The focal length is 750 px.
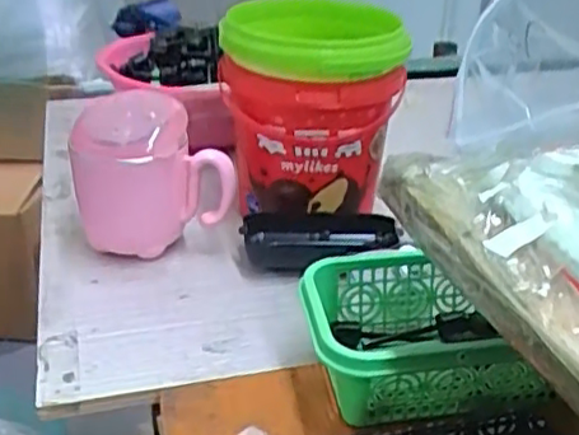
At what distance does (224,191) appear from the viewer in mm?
512

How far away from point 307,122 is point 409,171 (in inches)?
6.23

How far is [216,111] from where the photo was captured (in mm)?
624

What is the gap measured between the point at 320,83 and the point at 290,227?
0.109 meters

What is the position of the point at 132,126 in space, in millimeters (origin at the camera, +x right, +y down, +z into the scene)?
(-108, -63, 521)

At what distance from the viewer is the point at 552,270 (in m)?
0.269

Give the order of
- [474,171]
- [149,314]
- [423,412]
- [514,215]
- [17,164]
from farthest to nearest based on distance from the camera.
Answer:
[17,164] → [149,314] → [423,412] → [474,171] → [514,215]

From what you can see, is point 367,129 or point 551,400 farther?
point 367,129

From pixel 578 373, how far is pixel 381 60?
308mm

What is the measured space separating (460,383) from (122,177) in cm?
26.1

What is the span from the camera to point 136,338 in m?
0.451

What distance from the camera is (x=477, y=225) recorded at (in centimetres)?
30.1

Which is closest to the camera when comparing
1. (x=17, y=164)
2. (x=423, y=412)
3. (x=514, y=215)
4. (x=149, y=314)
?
(x=514, y=215)

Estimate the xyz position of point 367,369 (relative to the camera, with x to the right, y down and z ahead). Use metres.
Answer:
(0.037, 0.072, 0.354)

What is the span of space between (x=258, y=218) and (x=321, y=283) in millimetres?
131

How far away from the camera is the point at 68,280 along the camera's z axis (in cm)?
51.1

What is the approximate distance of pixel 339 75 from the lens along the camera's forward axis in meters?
0.488

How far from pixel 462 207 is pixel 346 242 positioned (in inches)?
9.07

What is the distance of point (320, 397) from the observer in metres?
0.408

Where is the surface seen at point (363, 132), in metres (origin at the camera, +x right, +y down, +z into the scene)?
(0.052, -0.059, 0.522)

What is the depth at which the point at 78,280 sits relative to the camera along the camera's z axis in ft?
1.666

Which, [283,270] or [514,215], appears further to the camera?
[283,270]

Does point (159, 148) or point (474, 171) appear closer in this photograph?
point (474, 171)
